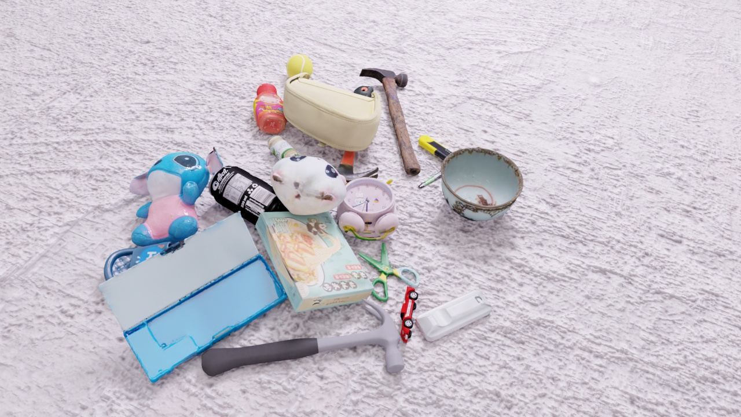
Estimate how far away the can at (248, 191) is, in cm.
100.5
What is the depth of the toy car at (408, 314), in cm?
88.7
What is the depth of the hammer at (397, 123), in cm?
121.3
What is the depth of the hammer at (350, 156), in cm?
118.8
